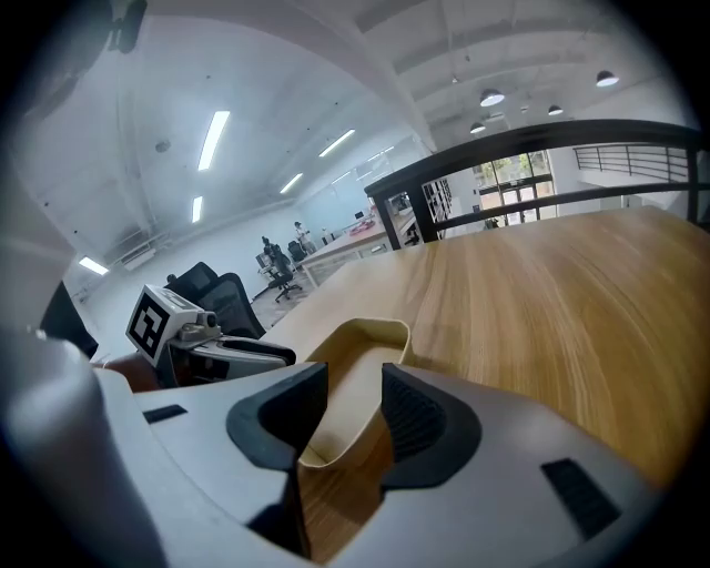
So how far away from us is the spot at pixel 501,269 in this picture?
Depth: 9.4 in.
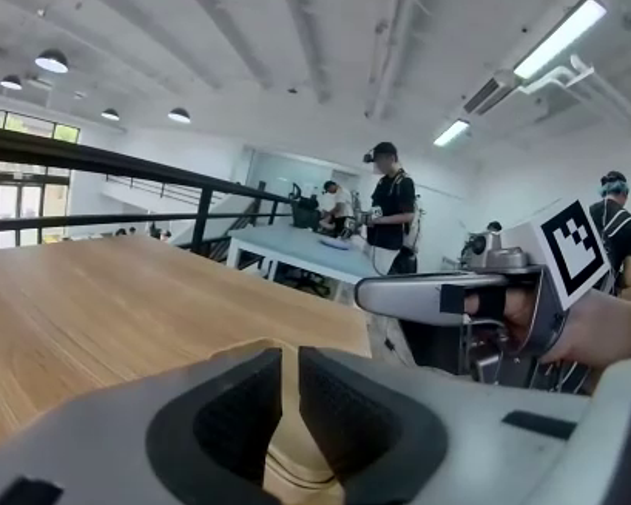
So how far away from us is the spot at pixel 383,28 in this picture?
Depth: 85.5 in.
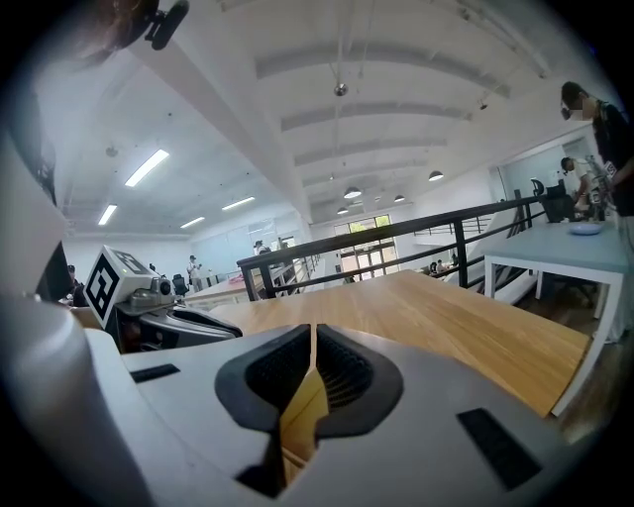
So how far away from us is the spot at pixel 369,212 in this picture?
Depth: 260.8 in.
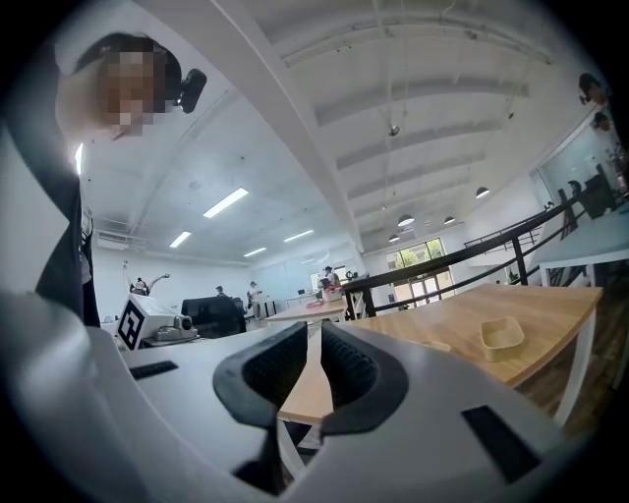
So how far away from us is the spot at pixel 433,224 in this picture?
Depth: 228.4 in.
